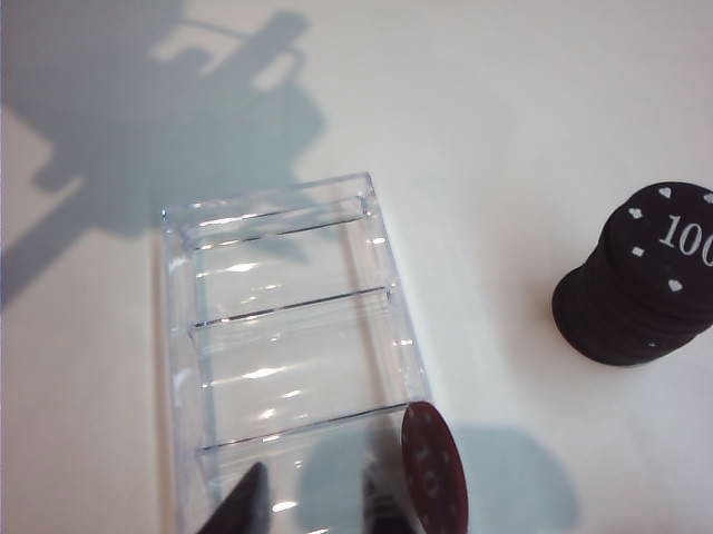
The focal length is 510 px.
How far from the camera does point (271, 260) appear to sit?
7.72 inches

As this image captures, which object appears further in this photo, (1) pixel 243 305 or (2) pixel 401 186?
(2) pixel 401 186

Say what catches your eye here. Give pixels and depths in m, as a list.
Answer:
- chip (433, 477): 0.138 m
- box wall (279, 324): 0.185 m

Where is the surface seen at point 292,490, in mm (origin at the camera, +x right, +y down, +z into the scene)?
(-22, 71, 160)

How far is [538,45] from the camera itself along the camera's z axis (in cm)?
24.6

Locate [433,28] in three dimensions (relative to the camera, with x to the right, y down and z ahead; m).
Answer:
(0.035, -0.118, 0.252)

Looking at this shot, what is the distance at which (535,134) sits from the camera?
22.2 centimetres

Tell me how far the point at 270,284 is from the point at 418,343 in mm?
60

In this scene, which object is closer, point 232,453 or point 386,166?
point 232,453

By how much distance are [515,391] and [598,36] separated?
0.600 feet

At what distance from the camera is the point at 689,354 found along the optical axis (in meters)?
0.177

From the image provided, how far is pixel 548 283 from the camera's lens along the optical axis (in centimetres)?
19.1

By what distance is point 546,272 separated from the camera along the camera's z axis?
19.2 centimetres

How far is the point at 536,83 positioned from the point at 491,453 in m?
0.165

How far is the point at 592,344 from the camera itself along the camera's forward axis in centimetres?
16.9

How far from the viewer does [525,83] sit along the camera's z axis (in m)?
0.235

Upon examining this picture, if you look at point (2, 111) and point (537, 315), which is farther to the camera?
point (2, 111)

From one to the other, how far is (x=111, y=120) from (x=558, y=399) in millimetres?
218
